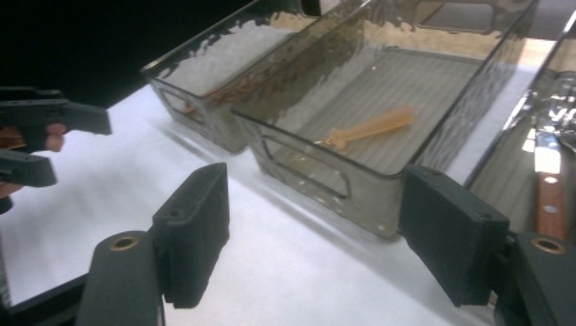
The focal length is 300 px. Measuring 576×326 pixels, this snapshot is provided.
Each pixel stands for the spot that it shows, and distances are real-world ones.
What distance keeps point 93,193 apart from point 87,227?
5.2 cm

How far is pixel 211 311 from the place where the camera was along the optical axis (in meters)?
0.213

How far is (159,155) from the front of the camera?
361 millimetres

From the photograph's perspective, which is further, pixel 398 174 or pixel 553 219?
pixel 553 219

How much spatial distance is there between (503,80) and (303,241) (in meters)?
0.245

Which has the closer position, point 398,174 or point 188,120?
point 398,174

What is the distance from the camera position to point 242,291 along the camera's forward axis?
8.56 inches

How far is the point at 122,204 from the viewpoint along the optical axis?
12.42 inches

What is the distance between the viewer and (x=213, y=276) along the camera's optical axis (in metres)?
0.231

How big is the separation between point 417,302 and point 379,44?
0.313 metres

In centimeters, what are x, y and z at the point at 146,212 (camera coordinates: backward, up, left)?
(-29.8, -5.0, 14.3)

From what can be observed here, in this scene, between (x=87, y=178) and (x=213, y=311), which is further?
(x=87, y=178)

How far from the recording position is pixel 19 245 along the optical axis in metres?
0.310

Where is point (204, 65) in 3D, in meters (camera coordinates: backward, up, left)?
(-0.419, 0.138, 0.118)

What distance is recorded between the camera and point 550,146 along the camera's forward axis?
232mm

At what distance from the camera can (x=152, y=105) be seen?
0.453 m

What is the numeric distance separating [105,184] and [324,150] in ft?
0.949

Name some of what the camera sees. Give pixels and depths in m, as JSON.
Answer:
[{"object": "utensil", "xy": [372, 127], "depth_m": 0.280}]
